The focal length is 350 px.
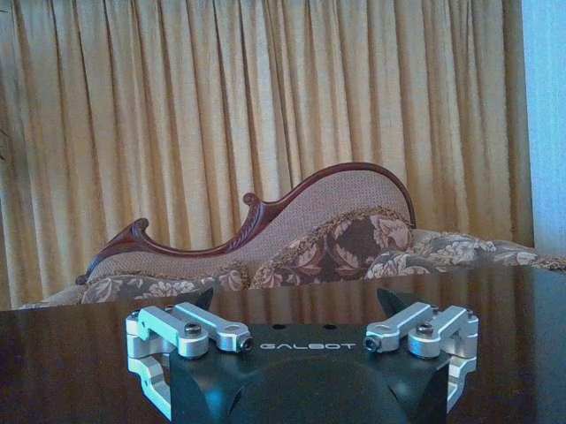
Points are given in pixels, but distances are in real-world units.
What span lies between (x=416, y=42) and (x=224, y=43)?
4.061 feet

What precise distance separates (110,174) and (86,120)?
379 mm

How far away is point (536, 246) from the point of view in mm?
1869

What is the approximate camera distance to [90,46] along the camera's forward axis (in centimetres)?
217.5

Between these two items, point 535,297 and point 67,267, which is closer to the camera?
point 535,297

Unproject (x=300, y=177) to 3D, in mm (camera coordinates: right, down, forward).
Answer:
(136, -243, 2246)

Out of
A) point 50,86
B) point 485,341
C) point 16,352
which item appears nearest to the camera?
point 485,341

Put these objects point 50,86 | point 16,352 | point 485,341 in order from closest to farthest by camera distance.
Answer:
point 485,341 < point 16,352 < point 50,86

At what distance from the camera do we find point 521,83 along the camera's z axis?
7.268ft

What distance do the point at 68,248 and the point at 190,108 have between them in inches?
48.17

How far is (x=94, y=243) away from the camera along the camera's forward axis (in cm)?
226.2

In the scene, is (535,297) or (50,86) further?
(50,86)

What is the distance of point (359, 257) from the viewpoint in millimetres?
1421

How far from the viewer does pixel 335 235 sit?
4.764ft

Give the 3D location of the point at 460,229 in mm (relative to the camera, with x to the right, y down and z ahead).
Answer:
(1171, 95, 2226)

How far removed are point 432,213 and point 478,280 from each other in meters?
1.930

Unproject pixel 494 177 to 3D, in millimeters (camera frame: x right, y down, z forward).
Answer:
(1436, -244, 2288)

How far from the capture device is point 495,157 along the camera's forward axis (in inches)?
89.65

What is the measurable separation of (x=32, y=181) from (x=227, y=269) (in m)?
1.568

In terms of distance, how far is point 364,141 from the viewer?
2.261 meters

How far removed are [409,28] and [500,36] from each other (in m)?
0.585

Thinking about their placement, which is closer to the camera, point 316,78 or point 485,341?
point 485,341

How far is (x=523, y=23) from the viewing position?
1813mm
